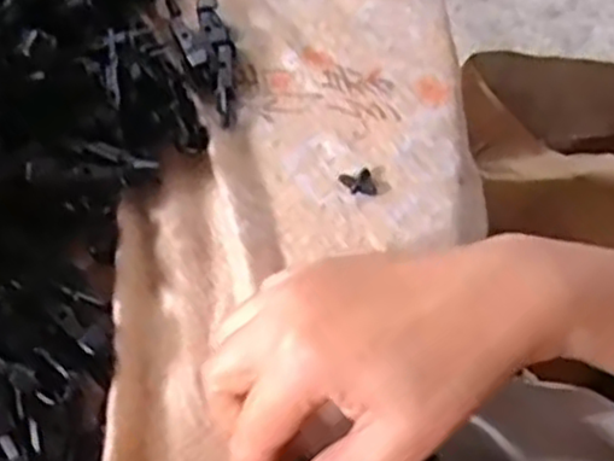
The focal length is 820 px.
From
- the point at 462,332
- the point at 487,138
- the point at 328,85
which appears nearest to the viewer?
the point at 462,332

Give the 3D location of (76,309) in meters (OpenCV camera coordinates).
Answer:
(-0.095, 0.033, 0.339)

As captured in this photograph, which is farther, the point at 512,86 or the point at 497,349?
the point at 512,86

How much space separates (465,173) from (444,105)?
0.035m

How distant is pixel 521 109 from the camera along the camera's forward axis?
0.594 metres

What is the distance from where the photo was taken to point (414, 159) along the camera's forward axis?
38.3 centimetres

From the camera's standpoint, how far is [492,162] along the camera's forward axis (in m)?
0.572

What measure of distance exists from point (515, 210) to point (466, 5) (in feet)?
2.672

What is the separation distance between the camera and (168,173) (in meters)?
0.386

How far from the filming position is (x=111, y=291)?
353 millimetres

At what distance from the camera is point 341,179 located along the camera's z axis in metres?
0.379

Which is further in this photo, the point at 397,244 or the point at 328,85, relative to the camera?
the point at 328,85

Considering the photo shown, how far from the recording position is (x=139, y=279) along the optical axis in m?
0.359

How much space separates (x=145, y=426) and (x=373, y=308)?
116 mm

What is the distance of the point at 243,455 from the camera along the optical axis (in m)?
0.286

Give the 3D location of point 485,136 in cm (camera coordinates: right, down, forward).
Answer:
(12.4, -6.5, 57.0)

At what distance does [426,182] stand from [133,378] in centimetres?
15.5

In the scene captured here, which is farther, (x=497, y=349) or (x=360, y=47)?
(x=360, y=47)

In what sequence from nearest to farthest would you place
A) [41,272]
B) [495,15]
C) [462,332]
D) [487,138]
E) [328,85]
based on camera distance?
[462,332], [41,272], [328,85], [487,138], [495,15]

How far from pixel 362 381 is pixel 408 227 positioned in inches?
4.51

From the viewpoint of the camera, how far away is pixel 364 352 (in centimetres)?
26.4

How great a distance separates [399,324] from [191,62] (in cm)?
20.1

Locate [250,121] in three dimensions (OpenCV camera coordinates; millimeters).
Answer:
(-28, -53, 400)
